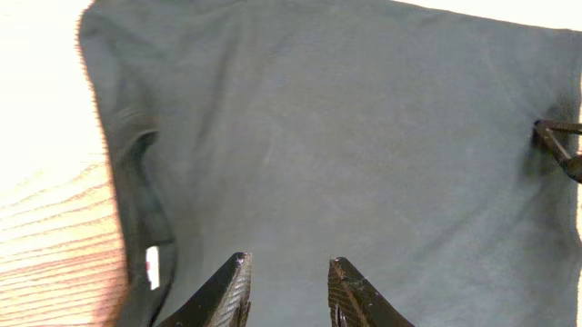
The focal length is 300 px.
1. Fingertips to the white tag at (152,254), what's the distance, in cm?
18.7 centimeters
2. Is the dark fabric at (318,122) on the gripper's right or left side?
right
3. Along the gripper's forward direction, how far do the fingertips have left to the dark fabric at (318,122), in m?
0.204 meters
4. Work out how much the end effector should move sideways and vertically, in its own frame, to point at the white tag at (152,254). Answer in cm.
11.4 centimeters to the left, 9.9 centimeters down
